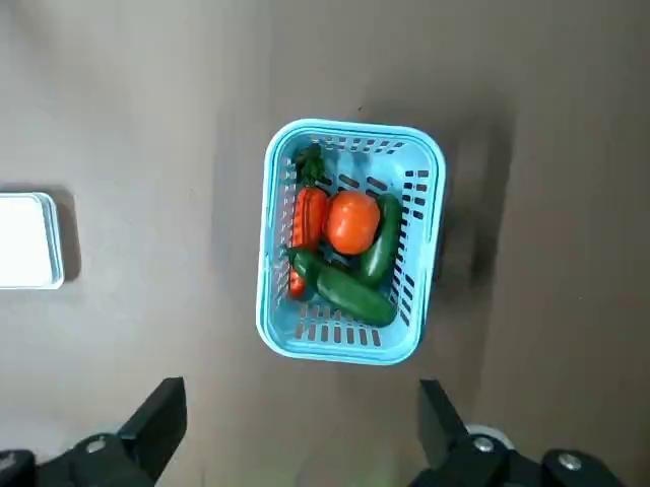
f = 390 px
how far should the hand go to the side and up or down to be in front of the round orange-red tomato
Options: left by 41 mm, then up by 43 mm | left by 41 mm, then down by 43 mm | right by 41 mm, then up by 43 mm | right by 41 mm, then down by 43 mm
right by 41 mm, then up by 43 mm
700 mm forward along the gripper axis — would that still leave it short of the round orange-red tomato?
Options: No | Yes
No
